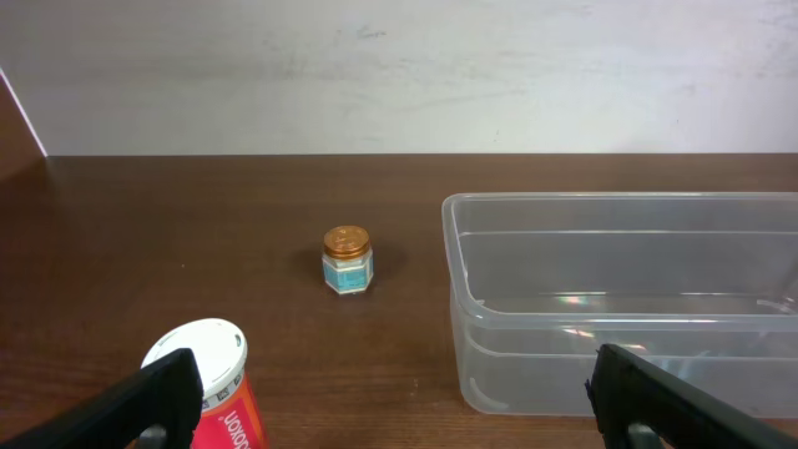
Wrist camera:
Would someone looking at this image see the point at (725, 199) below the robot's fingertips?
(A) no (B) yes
(A)

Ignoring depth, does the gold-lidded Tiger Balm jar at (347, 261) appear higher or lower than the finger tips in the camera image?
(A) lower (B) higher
(B)

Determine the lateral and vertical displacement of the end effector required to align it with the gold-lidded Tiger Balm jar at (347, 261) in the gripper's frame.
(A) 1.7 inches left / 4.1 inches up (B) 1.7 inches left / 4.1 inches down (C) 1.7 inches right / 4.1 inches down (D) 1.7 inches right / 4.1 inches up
(B)

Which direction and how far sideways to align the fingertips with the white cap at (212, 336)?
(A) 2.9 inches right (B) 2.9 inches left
(B)

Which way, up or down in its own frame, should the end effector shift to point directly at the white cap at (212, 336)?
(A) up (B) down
(B)

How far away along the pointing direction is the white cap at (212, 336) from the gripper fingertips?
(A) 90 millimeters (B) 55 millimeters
(B)

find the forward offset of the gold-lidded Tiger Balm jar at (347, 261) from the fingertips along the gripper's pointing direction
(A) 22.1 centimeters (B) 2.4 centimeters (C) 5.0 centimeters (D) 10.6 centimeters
(A)

